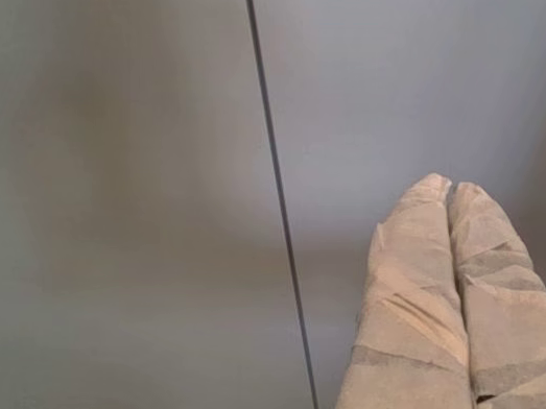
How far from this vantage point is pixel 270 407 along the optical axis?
78.1 cm

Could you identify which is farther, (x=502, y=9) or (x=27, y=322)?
(x=27, y=322)

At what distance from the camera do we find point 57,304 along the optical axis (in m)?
0.653

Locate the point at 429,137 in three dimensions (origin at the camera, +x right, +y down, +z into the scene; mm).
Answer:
(124, -53, 527)

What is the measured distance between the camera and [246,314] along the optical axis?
669mm

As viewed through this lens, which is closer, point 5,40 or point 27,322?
point 5,40

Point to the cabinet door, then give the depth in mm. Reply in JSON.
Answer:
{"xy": [30, 170], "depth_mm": 550}

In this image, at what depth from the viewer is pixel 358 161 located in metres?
0.542

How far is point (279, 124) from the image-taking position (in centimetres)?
52.0

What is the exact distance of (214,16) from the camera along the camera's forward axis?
0.464 m

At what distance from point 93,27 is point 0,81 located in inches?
3.11

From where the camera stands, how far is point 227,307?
66.1 cm

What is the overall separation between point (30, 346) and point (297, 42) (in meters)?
0.414

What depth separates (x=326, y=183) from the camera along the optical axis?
0.559 m

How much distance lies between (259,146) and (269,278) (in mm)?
151

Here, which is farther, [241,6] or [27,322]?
[27,322]

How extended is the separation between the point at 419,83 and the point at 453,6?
63 millimetres

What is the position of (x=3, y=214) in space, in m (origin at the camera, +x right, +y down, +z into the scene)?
(-0.209, 0.009, 0.578)
